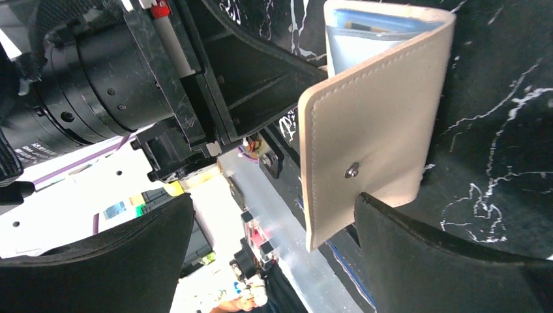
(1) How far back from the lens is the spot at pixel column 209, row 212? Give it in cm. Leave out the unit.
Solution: 211.7
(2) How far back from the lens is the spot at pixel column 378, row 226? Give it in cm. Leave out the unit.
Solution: 11.1
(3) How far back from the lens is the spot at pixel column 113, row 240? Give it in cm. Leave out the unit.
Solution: 8.1
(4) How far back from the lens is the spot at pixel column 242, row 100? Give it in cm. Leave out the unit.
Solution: 17.3
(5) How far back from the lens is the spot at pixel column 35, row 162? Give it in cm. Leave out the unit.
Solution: 15.6
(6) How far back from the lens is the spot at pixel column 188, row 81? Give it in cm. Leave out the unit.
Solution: 14.9
